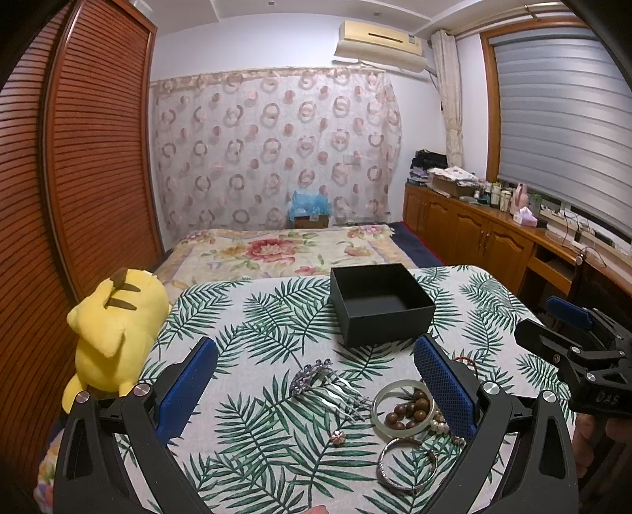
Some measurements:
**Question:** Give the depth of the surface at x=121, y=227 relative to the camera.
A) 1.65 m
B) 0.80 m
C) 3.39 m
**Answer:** B) 0.80 m

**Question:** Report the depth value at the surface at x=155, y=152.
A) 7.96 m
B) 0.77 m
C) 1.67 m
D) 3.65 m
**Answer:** C) 1.67 m

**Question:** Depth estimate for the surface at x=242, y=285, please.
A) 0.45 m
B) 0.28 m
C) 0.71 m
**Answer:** A) 0.45 m

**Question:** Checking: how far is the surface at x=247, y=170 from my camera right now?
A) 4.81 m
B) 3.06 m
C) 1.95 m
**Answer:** C) 1.95 m

